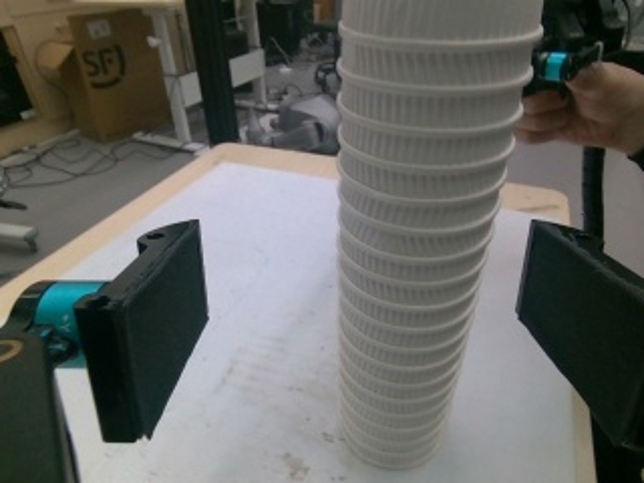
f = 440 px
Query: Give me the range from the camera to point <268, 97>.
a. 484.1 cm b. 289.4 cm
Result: b
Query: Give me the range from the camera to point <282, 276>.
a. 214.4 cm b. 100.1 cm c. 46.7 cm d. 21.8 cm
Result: c
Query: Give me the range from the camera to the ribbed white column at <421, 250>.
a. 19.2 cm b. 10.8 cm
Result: a
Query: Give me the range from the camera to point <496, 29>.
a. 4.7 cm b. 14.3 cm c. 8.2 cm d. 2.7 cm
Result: b
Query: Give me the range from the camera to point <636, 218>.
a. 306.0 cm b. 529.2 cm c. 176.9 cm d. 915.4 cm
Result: c
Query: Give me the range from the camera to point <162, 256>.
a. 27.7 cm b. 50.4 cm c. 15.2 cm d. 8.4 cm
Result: d
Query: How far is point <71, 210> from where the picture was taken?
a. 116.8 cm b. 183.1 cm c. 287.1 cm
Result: b
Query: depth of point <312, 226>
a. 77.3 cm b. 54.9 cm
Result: b
